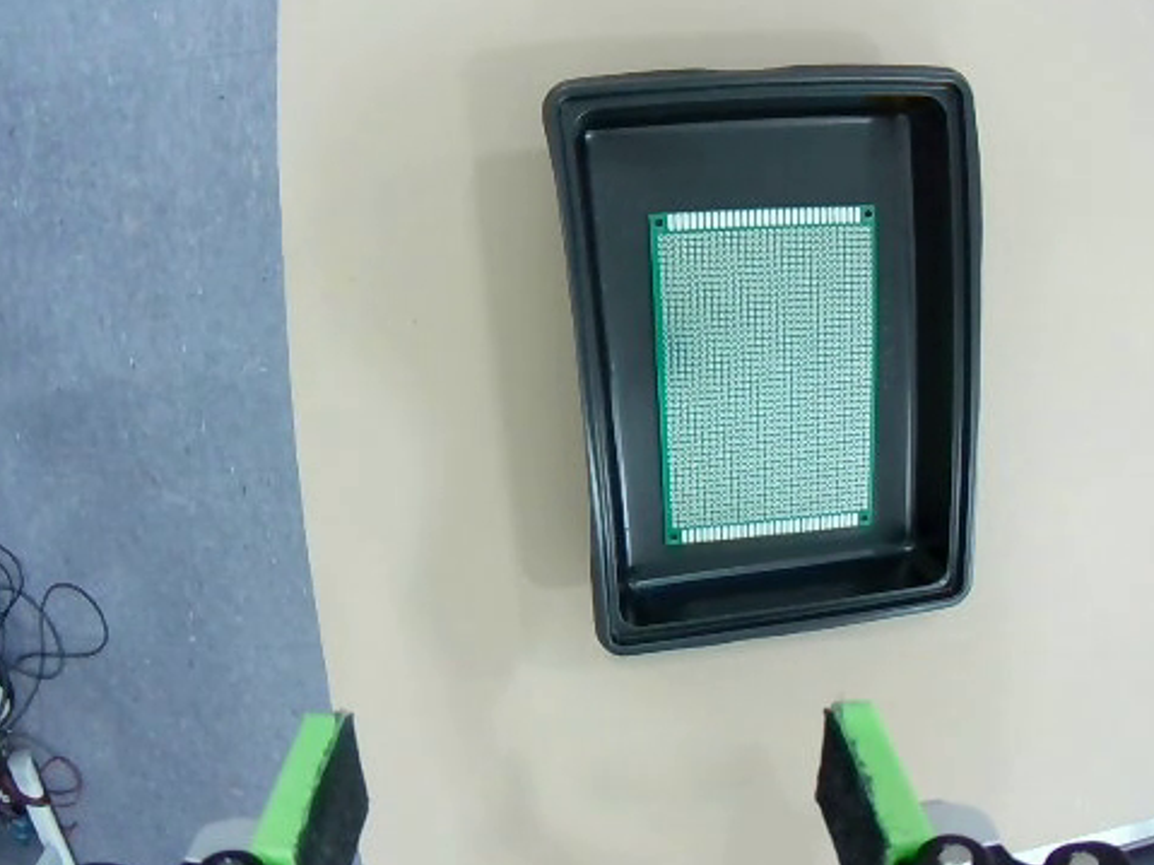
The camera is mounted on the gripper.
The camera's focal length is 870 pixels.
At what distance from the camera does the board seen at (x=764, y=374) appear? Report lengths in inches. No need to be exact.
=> 12 inches
